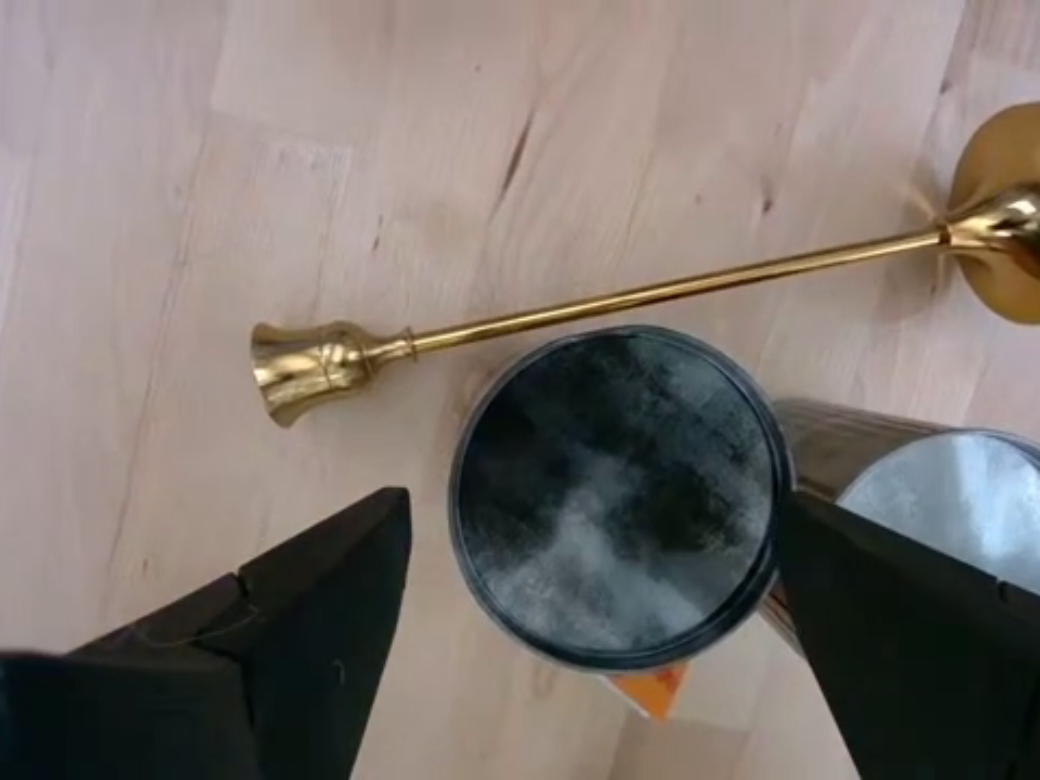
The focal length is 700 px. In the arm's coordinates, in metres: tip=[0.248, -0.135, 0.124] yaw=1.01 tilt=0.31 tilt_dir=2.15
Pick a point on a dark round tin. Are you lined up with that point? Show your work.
Dark round tin: at (620, 490)
Where the gripper would land: (542, 470)
Gap right in the image ≈ 0.017 m
Gap up in the image ≈ -0.005 m
Image right, in the arm's axes = (cos(yaw), sin(yaw)) = (cos(1.01), sin(1.01)) = (0.532, 0.847)
Image up, in the arm's axes = (-sin(yaw), cos(yaw)) = (-0.847, 0.532)
Move = gap right × image right + gap up × image up = 0.017 × (0.532, 0.847) + (-0.005) × (-0.847, 0.532) = (0.013, 0.012) m
Target = tip + move = (0.248, -0.135) + (0.013, 0.012) = (0.261, -0.123) m
Length of the move = √(0.013² + 0.012²) = 0.018 m
Lined up (within 0.02 m)? 0.018 < 0.02, so yes
